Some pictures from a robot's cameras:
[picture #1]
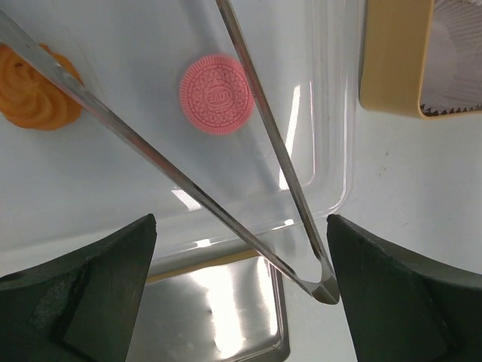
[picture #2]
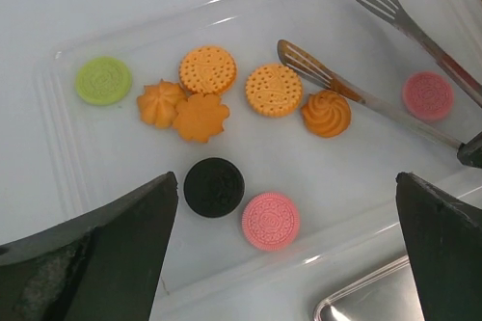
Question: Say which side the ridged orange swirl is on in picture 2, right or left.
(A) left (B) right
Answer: (B) right

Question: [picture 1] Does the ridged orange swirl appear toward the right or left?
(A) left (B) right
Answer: (A) left

